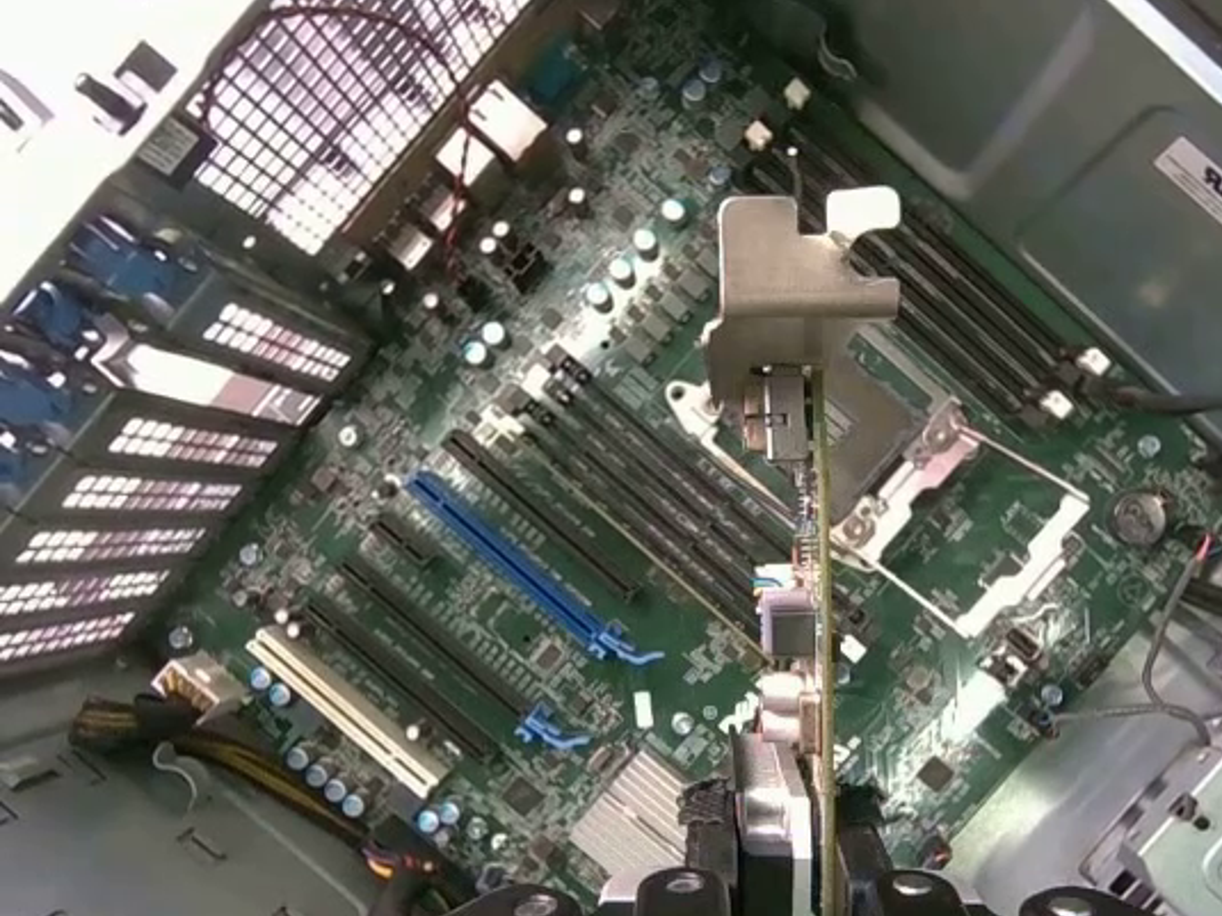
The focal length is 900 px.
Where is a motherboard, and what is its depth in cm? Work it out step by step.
Pixel: (485, 615)
Edge pixels: (389, 302), (1003, 777)
Size in the image = sqrt((1003 - 389)^2 + (777 - 302)^2) = 776 px
Actual size ≈ 29.1 cm
Depth = focal length * actual size / size in the image = 900 * 29.1 / 776 = 33.8 cm
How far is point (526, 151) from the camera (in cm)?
30.7
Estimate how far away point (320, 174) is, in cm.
26.8
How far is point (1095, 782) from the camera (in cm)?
35.8
